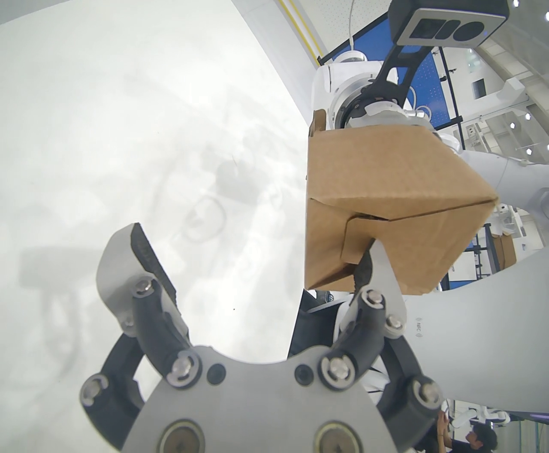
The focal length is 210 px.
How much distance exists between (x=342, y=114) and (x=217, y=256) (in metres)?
0.252

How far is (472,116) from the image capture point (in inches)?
139.15

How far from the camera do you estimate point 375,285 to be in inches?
3.46

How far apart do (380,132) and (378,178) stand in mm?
55

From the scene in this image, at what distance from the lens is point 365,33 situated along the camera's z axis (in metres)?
2.071

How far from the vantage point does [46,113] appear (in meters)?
0.190

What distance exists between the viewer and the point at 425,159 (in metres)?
0.103

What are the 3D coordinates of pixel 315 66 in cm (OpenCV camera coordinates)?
(61.9, -192.8, 234.4)

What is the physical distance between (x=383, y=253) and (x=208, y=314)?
0.842 feet

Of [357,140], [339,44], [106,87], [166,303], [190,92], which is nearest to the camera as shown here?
[166,303]

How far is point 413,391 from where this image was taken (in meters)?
0.059

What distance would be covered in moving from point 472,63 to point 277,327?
17.881ft

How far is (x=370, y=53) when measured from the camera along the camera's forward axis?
215.9cm

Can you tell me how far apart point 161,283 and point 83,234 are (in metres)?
0.181

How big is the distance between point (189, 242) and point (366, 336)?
0.855 feet

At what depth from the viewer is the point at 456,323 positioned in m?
0.348

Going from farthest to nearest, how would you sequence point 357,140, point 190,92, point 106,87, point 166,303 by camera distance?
point 190,92 > point 106,87 > point 357,140 > point 166,303

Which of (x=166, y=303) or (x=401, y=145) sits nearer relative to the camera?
(x=166, y=303)

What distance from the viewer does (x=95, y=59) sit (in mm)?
229

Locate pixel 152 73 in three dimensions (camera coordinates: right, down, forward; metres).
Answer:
(-0.159, -0.225, 0.283)

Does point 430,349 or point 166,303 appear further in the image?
point 430,349

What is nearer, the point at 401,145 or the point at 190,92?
the point at 401,145

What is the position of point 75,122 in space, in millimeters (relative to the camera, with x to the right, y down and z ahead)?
(-205, -117, 209)
